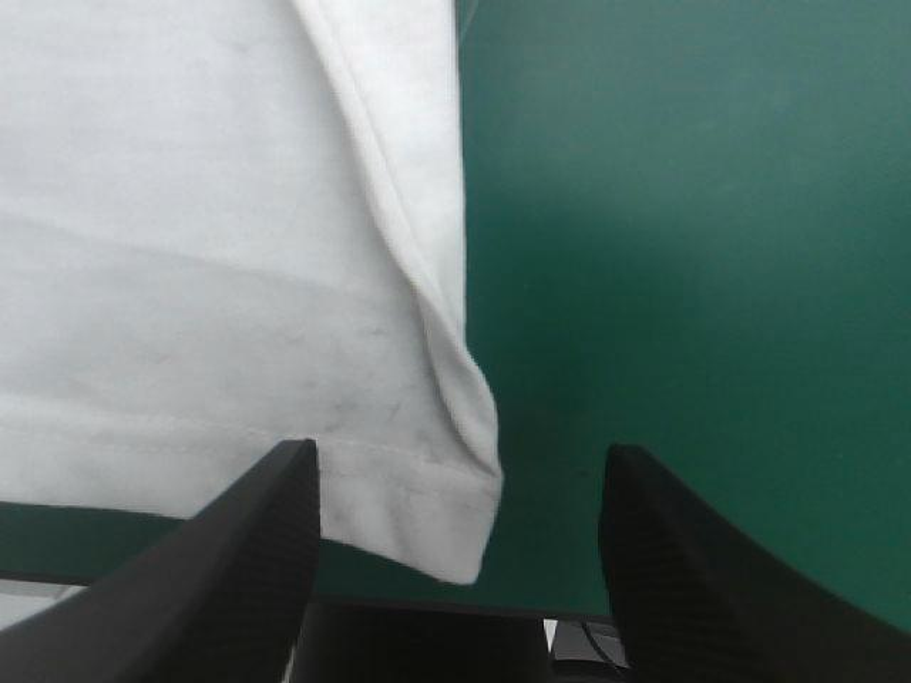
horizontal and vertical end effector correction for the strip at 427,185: left: 0.6 cm, up: 5.1 cm
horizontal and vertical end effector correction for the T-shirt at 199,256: left: 4.6 cm, up: 3.8 cm
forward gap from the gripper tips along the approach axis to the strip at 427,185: 1.5 cm
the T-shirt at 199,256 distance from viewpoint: 12.3 cm
